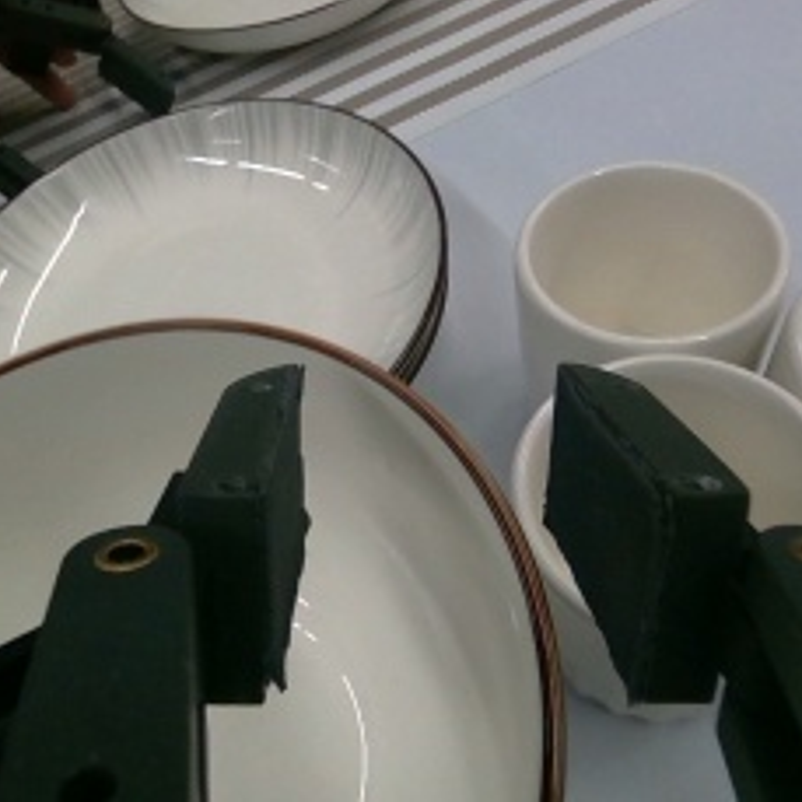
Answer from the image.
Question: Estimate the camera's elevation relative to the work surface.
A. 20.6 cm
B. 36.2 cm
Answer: A.

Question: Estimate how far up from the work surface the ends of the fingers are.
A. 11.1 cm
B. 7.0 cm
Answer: A.

